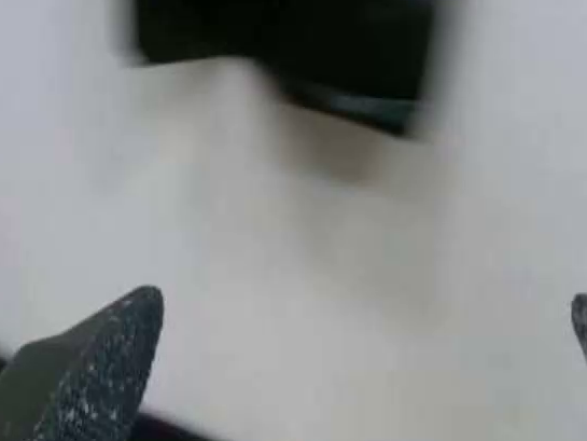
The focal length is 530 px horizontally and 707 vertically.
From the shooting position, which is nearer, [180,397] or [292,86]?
[292,86]

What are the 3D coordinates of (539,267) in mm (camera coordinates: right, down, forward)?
(208, 30, 428)

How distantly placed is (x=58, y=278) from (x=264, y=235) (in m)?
0.271

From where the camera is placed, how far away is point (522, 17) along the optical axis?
0.381 meters

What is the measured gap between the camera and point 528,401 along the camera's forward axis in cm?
46.6

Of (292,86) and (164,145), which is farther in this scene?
(164,145)

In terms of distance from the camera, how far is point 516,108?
0.399m

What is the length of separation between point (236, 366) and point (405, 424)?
189 millimetres

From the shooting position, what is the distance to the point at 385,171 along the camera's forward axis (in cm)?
45.2

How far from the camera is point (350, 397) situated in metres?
0.535

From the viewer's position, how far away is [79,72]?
0.529 metres

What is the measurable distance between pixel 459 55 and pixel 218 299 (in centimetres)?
30.1

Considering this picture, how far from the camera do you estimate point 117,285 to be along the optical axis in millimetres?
595

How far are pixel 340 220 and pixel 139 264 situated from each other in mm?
233

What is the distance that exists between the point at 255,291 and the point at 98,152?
0.191 metres

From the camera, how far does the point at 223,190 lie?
1.685 ft

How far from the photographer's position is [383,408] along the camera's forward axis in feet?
1.722

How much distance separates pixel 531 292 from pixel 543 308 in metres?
0.015

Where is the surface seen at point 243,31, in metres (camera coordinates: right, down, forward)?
(-0.039, -0.112, 0.430)

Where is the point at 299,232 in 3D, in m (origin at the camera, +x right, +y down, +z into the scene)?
(0.007, 0.009, 0.498)

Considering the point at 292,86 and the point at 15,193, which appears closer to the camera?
the point at 292,86
